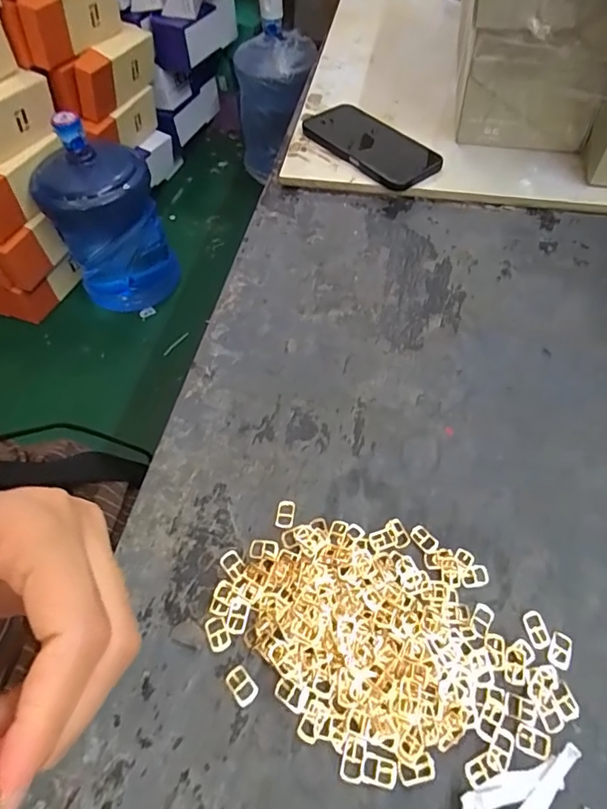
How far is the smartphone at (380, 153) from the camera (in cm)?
56.9
